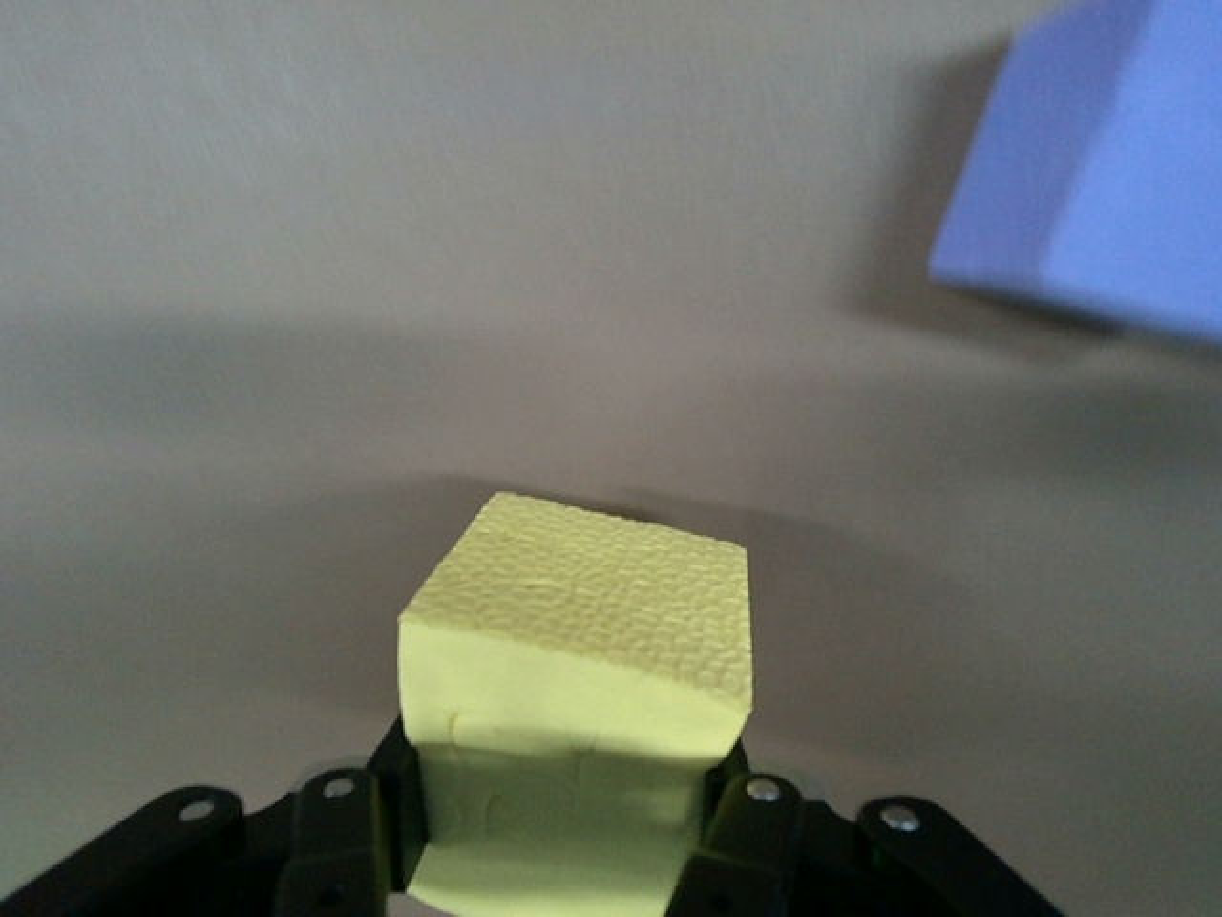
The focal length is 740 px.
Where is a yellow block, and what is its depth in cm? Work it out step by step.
Position in the image: (575, 644)
Edge pixels: (401, 704), (749, 704)
Apparent size = 749 - 401 = 348 px
True size: about 5.8 cm
Distance = focal length * true size / apparent size = 740 * 5.8 / 348 = 12.3 cm
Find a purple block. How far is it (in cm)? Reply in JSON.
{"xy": [1089, 195], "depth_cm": 13.3}
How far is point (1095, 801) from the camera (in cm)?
23.8
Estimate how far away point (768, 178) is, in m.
0.189
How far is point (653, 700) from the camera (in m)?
0.117
